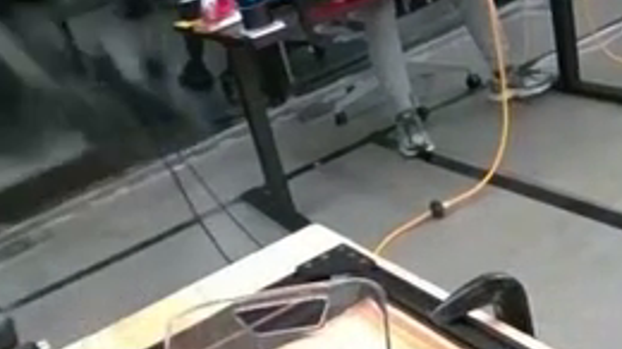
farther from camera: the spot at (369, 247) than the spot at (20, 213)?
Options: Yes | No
Yes
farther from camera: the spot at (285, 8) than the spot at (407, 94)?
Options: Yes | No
No
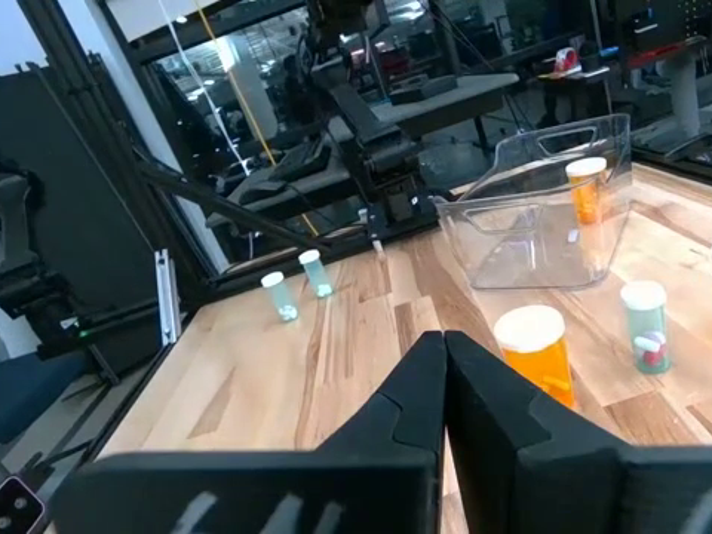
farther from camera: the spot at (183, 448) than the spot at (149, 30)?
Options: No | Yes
No
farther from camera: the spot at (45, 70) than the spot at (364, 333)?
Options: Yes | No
Yes
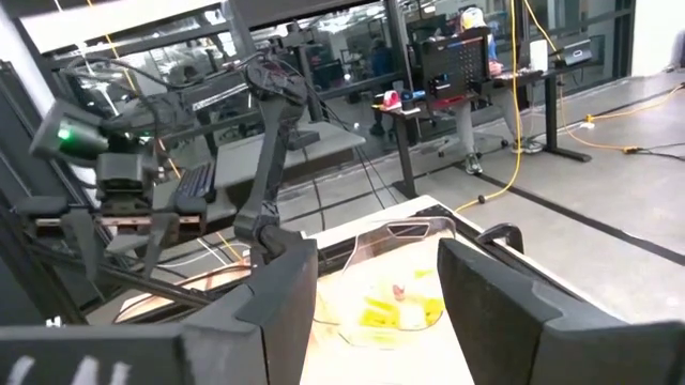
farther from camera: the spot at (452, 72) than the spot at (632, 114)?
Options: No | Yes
No
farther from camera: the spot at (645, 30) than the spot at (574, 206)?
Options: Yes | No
Yes
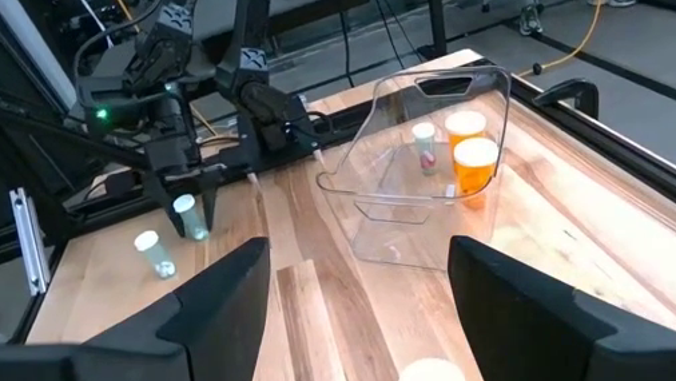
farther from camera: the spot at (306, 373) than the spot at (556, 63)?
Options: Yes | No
No
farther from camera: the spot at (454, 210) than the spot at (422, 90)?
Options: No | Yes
No
